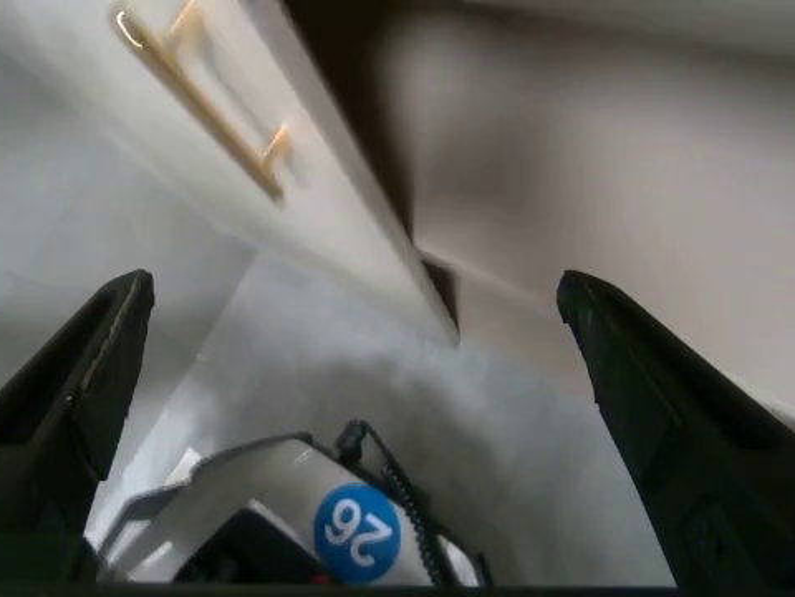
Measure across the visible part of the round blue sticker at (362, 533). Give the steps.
Physical size ~ 9.6 cm
Edges: (313, 533), (399, 533)
Size in the image = 399 - 313 = 86 px
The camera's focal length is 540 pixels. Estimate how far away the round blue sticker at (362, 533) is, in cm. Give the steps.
Depth = focal length * physical size / size in the image = 540 * 9.6 / 86 = 60.3 cm
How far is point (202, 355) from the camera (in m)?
1.007
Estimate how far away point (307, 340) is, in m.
0.938
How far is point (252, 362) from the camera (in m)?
0.964
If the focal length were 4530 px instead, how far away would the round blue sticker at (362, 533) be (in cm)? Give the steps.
Depth = focal length * physical size / size in the image = 4530 * 9.6 / 86 = 505.7 cm
